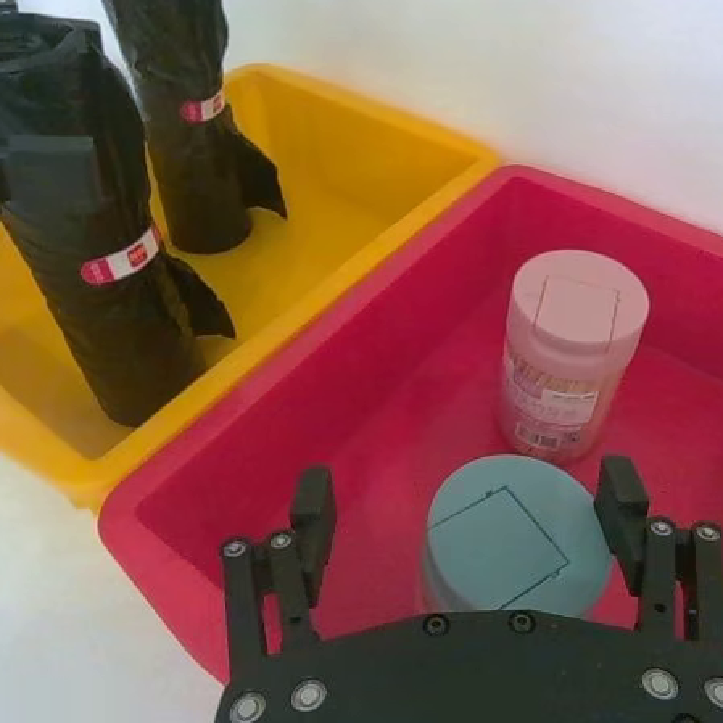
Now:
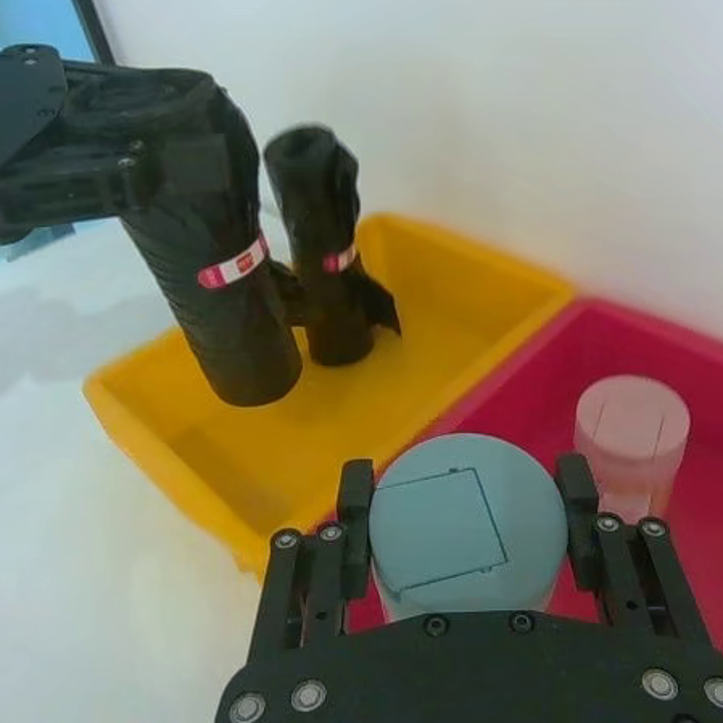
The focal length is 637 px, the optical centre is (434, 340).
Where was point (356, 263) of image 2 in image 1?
[226, 116]
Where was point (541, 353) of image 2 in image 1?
[462, 227]
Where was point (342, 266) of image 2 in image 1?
[206, 116]
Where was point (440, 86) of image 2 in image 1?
out of view
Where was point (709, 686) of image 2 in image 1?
on the gripper
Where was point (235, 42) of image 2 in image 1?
out of view
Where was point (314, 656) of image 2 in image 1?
on the gripper
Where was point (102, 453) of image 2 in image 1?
out of view
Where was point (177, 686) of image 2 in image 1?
out of view
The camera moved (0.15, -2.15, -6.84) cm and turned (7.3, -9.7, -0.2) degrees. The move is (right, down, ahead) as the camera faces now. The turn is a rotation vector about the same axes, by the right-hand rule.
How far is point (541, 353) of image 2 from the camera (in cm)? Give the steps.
In image 1: (462, 227)
Lens distortion: small
Corrected for the turn = (462, 227) rotated by (-7.3, 9.7, 0.2) degrees = (571, 308)
Shift in y = 308 − 353 = -45 px
Pixels from centre = 308 − 340 = -32 px
Depth = (focal length × move down − pixels from centre × move ahead) / shift = (637 × (-2.15) − (-32) × (-6.84)) / (-45) = (-1369.55 − 218.88) / (-45) = -1588.43 / (-45) = 35.3 cm
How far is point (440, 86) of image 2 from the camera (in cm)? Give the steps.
In image 1: out of view, so can't triangulate
Depth by eye ≈ 39.9 cm
